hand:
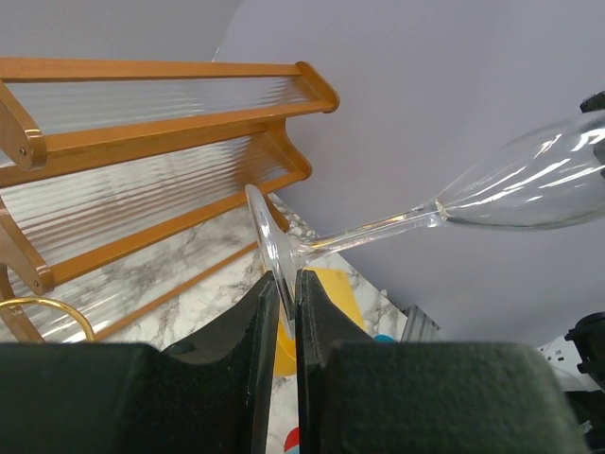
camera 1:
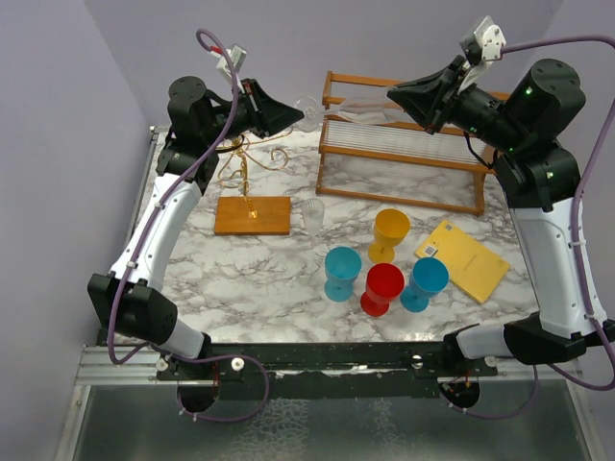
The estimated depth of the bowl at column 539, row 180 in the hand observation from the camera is 188mm.
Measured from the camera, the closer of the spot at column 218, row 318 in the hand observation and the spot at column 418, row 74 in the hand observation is the spot at column 218, row 318 in the hand observation.
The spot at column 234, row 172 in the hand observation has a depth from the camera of 809mm.
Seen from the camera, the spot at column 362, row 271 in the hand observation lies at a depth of 948mm.
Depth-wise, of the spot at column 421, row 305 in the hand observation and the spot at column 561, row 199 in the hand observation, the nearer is the spot at column 561, row 199 in the hand observation.
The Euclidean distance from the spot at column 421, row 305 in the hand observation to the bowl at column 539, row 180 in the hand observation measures 784mm.
